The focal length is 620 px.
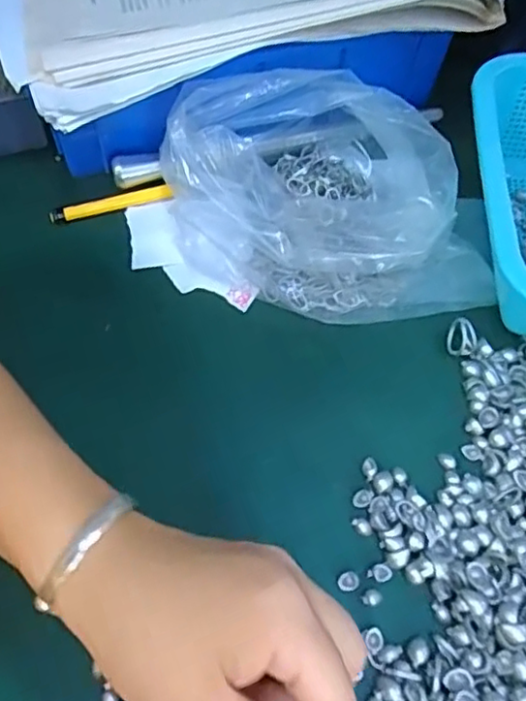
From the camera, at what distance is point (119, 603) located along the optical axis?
22.3 centimetres

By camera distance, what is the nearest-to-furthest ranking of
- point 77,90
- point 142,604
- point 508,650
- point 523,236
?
point 142,604
point 508,650
point 77,90
point 523,236

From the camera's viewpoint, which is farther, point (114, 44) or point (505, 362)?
point (505, 362)

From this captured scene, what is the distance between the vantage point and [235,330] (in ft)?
1.22

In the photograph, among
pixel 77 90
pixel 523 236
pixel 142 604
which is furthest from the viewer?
pixel 523 236

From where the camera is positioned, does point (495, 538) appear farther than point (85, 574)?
Yes

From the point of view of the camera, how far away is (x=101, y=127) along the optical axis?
396 millimetres

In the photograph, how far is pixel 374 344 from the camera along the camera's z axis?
371 millimetres

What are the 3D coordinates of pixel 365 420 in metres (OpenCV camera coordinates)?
(0.055, 0.037, 0.348)

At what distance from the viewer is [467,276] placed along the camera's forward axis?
383mm

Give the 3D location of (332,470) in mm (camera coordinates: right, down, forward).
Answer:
(35, 61, 332)

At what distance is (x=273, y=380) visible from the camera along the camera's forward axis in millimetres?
359

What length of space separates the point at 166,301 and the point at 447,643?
0.751 feet

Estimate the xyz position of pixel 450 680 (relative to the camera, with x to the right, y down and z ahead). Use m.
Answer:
(0.079, 0.139, 0.286)

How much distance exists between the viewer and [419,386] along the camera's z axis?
360 mm

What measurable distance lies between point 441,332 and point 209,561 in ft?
0.69

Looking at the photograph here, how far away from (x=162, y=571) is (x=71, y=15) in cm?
29.4

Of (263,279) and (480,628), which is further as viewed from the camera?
(263,279)

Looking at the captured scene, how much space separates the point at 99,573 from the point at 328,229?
0.24 meters

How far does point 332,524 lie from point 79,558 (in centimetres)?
13.5

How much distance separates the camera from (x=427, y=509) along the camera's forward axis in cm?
32.1

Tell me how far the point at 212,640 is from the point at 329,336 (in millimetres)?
194

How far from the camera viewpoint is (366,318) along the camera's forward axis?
37.7 cm
